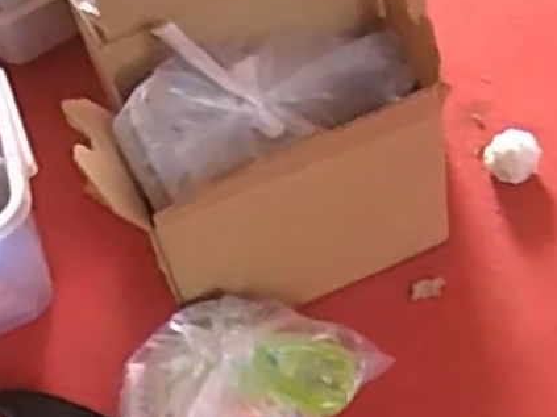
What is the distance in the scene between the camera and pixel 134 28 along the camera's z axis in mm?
634

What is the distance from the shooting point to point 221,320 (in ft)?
2.022

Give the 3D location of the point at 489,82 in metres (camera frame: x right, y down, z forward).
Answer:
(0.177, -0.107, 0.805)

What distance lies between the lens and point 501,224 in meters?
0.710

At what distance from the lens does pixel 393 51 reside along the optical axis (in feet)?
2.110

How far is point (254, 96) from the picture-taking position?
0.592 m

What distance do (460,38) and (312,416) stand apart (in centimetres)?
40.7

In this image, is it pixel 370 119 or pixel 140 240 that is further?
pixel 140 240

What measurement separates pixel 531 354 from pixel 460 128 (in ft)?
0.795

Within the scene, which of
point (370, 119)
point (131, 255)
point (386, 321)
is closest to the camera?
point (370, 119)

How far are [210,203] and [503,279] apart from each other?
232 mm

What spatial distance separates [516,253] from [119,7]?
1.055 ft

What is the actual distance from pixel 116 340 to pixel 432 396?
22.9 cm

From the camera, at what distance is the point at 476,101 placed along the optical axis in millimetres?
799

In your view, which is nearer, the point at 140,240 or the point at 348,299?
the point at 348,299

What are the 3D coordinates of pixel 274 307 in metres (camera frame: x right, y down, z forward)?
(-0.002, 0.063, 0.631)

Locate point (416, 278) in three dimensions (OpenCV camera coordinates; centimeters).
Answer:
(9.8, 5.0, 68.6)

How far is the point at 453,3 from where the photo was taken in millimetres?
900

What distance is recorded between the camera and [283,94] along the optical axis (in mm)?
604

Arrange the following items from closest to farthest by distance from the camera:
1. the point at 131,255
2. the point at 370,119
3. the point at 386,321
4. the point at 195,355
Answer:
the point at 370,119, the point at 195,355, the point at 386,321, the point at 131,255

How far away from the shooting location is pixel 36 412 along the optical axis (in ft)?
2.095

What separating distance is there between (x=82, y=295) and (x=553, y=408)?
13.59 inches

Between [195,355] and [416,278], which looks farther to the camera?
[416,278]
